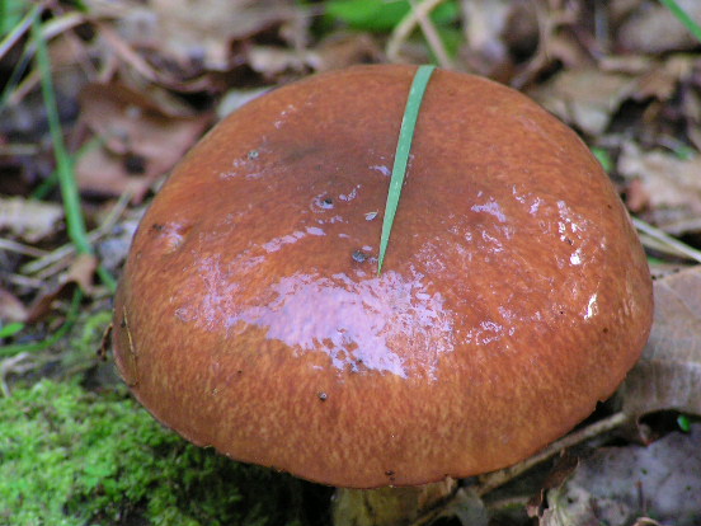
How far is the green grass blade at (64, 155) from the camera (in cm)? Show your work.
Opposite edges: (33, 22), (109, 291)
Physical size ≈ 6.6 cm
Apparent size = √((109 − 33)² + (291 − 22)²) = 280 px
Focal length ≈ 5600 px
Distance from the camera = focal length × physical size / apparent size = 5600 × 6.6 / 280 = 132.0 cm
